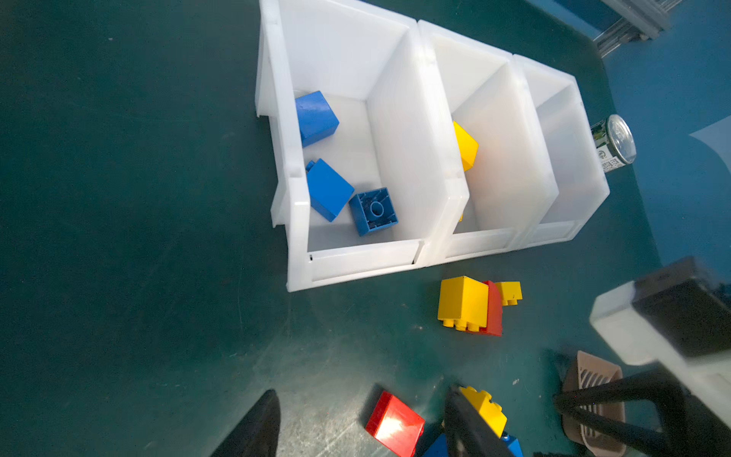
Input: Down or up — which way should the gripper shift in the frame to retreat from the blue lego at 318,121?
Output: Down.
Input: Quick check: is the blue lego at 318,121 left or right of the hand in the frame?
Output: Left.
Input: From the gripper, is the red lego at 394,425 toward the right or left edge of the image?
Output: Right.
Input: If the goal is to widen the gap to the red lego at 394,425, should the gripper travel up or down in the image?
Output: Up.
